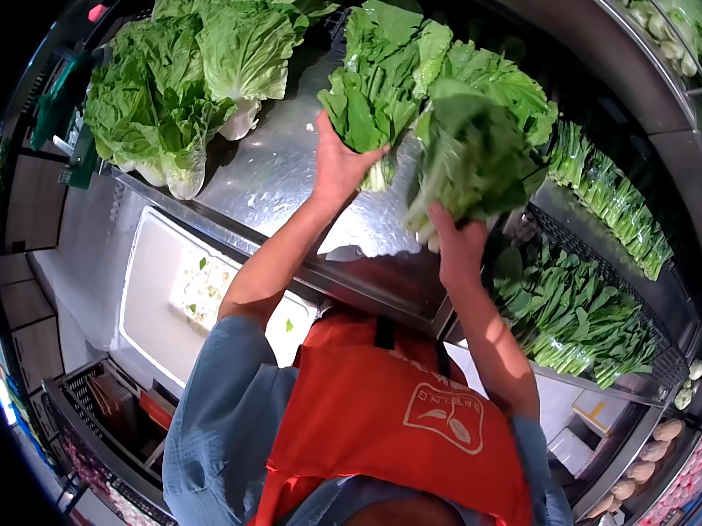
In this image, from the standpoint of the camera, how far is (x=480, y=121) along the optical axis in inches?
8.80

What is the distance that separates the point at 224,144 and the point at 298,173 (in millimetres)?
181

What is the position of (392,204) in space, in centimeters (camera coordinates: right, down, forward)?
(7.2, -10.5, 47.1)

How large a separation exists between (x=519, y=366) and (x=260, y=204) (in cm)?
50.5

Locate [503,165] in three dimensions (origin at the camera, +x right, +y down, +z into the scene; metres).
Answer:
(0.162, -0.107, 0.244)

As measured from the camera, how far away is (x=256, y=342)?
0.931 feet

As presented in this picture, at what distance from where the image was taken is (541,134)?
0.924 ft

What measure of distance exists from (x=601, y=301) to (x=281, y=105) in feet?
2.391

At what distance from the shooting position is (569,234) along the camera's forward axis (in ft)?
1.368

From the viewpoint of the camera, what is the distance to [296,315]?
0.596 m

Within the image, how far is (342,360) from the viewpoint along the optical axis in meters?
0.262

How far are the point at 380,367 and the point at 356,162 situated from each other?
0.830ft

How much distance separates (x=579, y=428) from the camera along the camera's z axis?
1657 millimetres

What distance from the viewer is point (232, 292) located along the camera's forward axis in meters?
0.339

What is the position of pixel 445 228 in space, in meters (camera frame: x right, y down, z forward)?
(0.114, -0.042, 0.309)

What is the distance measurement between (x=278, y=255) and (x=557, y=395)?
2.488 metres

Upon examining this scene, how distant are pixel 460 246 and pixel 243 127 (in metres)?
0.411

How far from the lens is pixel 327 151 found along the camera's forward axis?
1.098 feet
